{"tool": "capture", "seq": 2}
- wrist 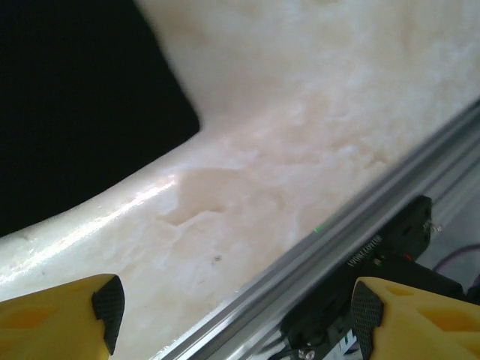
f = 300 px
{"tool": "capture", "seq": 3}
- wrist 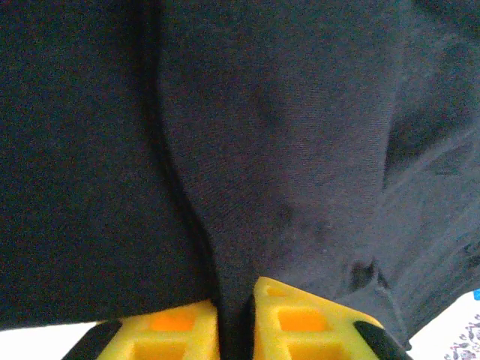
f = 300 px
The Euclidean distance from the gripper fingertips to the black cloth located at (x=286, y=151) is 4.6cm.
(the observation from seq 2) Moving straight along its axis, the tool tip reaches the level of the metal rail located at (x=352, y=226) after 14.6cm.
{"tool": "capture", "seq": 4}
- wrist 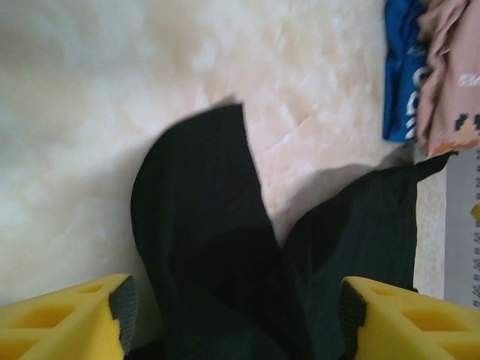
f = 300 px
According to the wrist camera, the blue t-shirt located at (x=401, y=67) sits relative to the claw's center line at 4.1cm up.
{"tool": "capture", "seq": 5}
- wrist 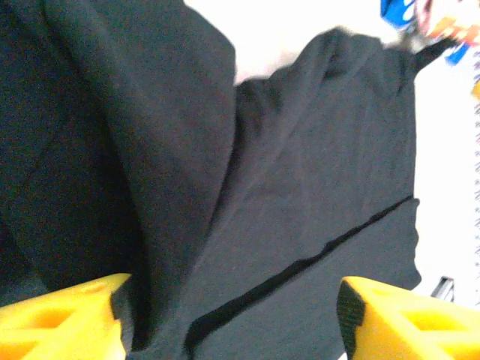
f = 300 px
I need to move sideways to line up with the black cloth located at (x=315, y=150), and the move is 6.9cm to the right.
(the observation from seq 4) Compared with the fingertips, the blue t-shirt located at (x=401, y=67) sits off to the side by 20.4cm to the right.
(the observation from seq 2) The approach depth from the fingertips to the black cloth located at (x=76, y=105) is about 4.1cm.
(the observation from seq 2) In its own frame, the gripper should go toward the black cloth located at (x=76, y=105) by 6.0cm to the left and 5.0cm up.
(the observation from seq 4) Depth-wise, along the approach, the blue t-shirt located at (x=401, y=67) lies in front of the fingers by 32.2cm.
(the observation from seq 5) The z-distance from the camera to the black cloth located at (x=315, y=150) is 26.1cm.
